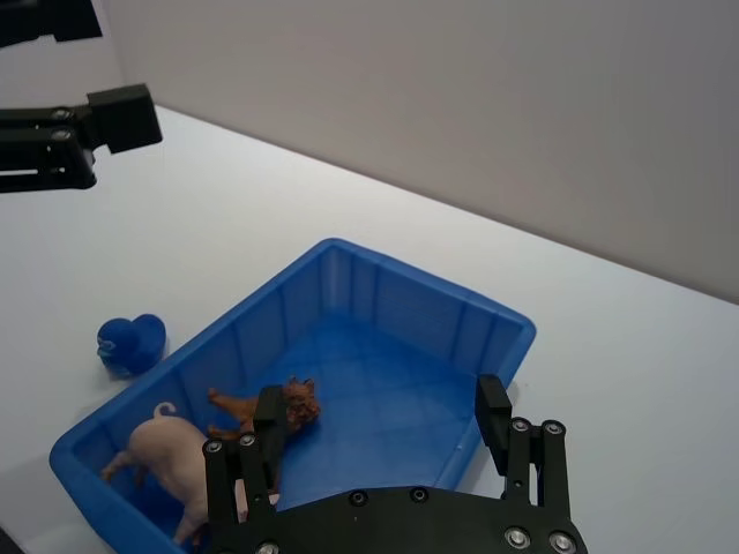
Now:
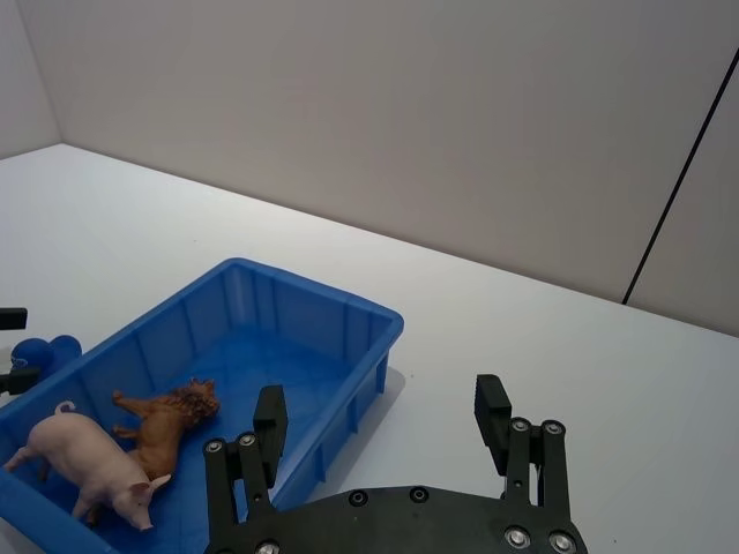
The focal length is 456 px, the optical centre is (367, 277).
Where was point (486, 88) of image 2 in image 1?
[634, 48]
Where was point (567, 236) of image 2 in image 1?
[707, 230]
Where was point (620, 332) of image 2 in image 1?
out of view
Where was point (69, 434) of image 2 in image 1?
[170, 442]
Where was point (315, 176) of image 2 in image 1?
[404, 144]
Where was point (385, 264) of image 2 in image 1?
[482, 249]
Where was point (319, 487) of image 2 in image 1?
hidden
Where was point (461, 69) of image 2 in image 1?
[604, 25]
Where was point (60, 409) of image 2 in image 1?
[159, 411]
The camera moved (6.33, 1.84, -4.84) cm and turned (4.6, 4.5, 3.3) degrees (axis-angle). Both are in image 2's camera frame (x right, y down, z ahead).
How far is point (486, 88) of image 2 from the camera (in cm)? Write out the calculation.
Same point in image 1: (634, 48)
Lens distortion: small
Without the rotation = (634, 48) rotated by (-4.6, -4.5, -3.3) degrees = (568, 87)
Shift in x = 568 - 486 = 82 px
Pixels from centre = 568 - 367 = 201 px
Depth = (focal length * move right - pixels from centre * move ahead) / shift = (456 * 6.33 - 201 * (-4.84)) / 82 = (2886.48 - (-972.84)) / 82 = 3859.32 / 82 = 47.1 cm
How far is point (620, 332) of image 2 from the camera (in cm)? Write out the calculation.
Same point in image 1: out of view, so can't triangulate
Estimated depth ≈ 45.7 cm
